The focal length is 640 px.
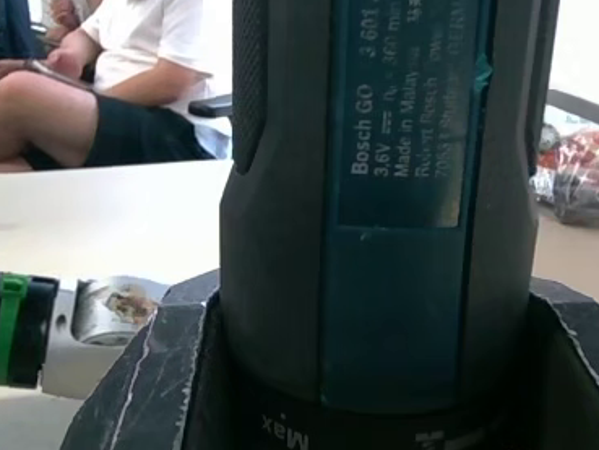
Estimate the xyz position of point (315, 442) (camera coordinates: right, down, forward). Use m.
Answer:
(0.002, 0.024, 0.072)

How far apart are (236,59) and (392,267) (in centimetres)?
2.7

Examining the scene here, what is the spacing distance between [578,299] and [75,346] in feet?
0.910

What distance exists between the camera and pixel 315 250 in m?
0.064

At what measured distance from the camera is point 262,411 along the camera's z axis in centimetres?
7.5

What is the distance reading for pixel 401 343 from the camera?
6.6 centimetres

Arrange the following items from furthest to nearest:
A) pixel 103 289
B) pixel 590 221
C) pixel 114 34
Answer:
pixel 114 34
pixel 590 221
pixel 103 289

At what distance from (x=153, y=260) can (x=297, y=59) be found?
0.499m

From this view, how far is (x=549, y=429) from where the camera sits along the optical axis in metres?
0.070

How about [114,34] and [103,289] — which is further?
[114,34]

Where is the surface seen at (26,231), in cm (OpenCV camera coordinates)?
(-24.4, 0.5, 57.8)

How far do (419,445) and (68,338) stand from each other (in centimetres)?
27.0

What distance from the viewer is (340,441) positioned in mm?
71

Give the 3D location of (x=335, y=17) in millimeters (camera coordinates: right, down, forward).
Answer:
(3, -19, 59)

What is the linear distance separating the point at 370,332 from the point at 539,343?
0.022 meters

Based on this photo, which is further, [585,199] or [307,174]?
[585,199]

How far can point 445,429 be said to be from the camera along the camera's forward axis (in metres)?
0.071

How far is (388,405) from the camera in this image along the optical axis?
69 mm

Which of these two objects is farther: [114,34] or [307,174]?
[114,34]

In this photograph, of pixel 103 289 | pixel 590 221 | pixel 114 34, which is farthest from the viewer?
pixel 114 34

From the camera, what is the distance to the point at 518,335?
73 millimetres

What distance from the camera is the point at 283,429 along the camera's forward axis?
73mm

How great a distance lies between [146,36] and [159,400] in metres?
1.564
